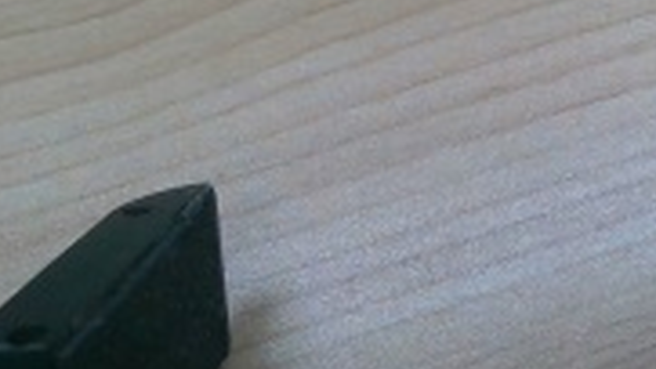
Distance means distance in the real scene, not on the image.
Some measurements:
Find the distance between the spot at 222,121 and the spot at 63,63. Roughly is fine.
34 millimeters
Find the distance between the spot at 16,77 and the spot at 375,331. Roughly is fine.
86 millimeters
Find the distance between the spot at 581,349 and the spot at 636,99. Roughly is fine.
55 millimeters
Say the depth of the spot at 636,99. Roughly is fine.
156 millimeters
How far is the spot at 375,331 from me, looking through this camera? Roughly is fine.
140 millimeters
